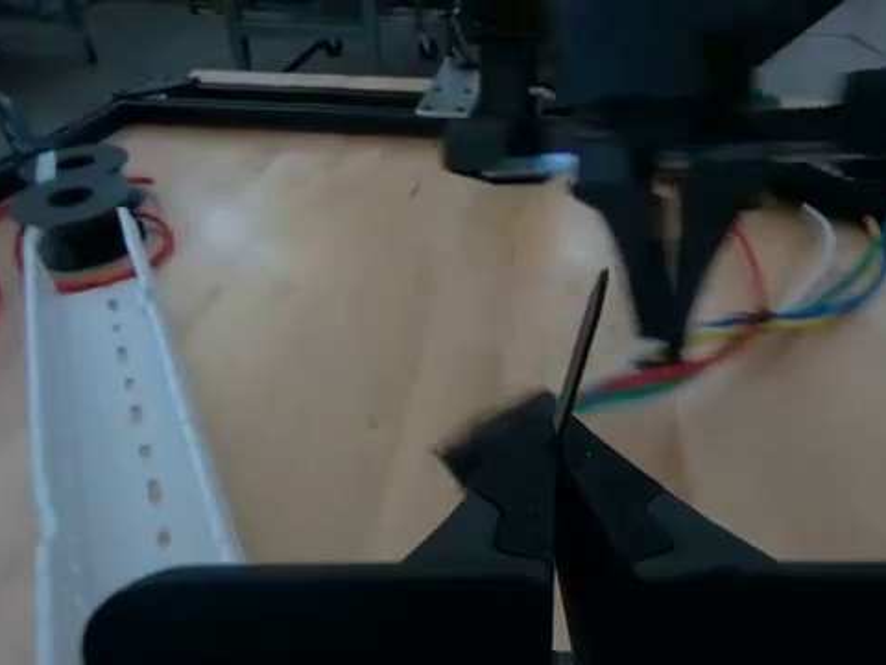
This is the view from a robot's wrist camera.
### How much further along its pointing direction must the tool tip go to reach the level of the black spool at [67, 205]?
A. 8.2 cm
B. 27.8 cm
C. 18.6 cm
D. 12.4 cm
B

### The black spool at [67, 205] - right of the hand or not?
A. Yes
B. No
B

